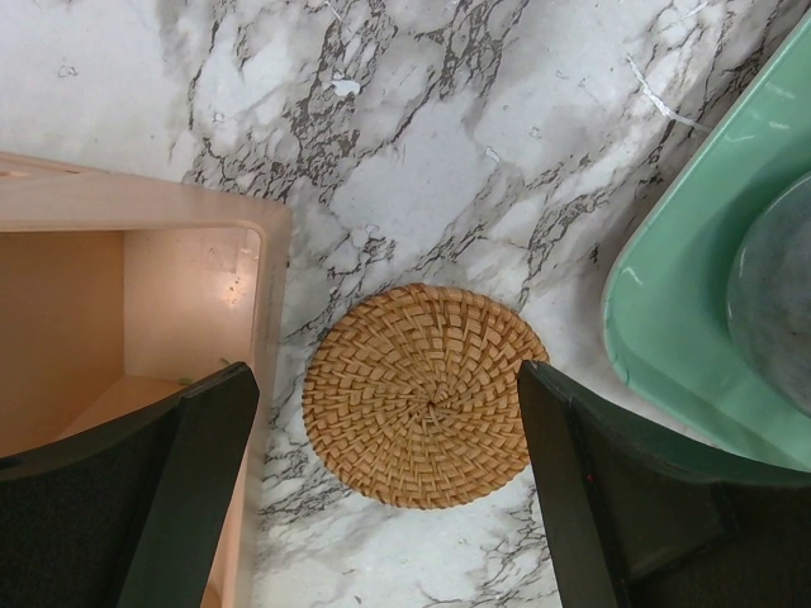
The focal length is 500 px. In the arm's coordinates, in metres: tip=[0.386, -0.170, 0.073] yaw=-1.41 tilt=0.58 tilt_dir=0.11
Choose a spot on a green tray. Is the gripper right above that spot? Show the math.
Green tray: pixel (672, 351)
Spot straight below the gripper: (387, 321)
Offset right in the picture ~ 0.120 m
Offset up in the picture ~ -0.016 m
Picture right, in the arm's axes = (cos(yaw), sin(yaw)) = (cos(-1.41), sin(-1.41)) = (0.160, -0.987)
Picture up, in the arm's axes = (-sin(yaw), cos(yaw)) = (0.987, 0.160)
Move = offset right * picture right + offset up * picture up = 0.120 * (0.160, -0.987) + (-0.016) * (0.987, 0.160) = (0.003, -0.121) m
New position = tip + move = (0.386, -0.170) + (0.003, -0.121) = (0.389, -0.291) m
Distance to move = sqrt(0.003**2 + (-0.121)**2) = 0.121 m
Lined up (within 0.02 m)? 0.121 >= 0.02, so no
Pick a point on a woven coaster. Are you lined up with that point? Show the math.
Woven coaster: pixel (412, 417)
Spot straight below the gripper: (387, 321)
Offset right in the picture ~ 0.009 m
Offset up in the picture ~ -0.044 m
Picture right, in the arm's axes = (cos(yaw), sin(yaw)) = (cos(-1.41), sin(-1.41)) = (0.160, -0.987)
Picture up, in the arm's axes = (-sin(yaw), cos(yaw)) = (0.987, 0.160)
Move = offset right * picture right + offset up * picture up = 0.009 * (0.160, -0.987) + (-0.044) * (0.987, 0.160) = (-0.042, -0.016) m
New position = tip + move = (0.386, -0.170) + (-0.042, -0.016) = (0.344, -0.186) m
Distance to move = sqrt((-0.042)**2 + (-0.016)**2) = 0.045 m
Lined up (within 0.02 m)? 0.045 >= 0.02, so no
